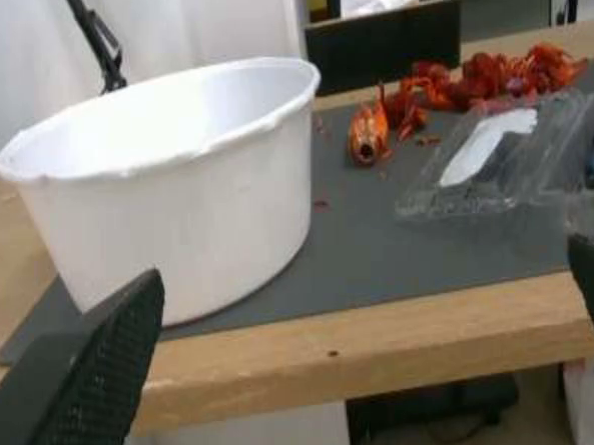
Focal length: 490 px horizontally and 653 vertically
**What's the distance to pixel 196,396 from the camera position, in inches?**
about 10.9in

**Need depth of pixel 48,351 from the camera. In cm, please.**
about 8.9cm

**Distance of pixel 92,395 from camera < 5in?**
yes

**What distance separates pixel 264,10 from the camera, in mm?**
about 809mm

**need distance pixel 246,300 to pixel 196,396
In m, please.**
about 0.065m

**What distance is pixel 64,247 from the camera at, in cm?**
about 30.4cm

